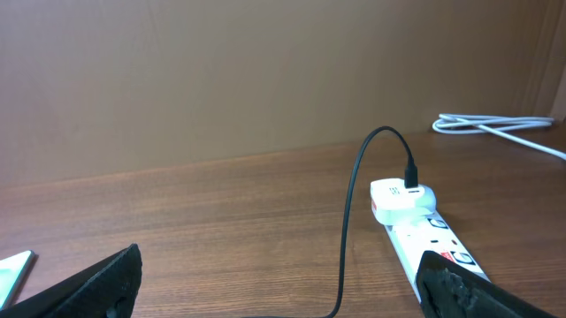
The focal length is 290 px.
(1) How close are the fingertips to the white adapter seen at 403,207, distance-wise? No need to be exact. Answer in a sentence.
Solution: The white adapter seen at 403,207 sits 27 cm from the gripper's fingertips.
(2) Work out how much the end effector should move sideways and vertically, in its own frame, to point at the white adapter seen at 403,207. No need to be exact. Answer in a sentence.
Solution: In the gripper frame, pointing the fingers straight at the white adapter seen at 403,207 calls for a shift of 14 cm right and 11 cm down.
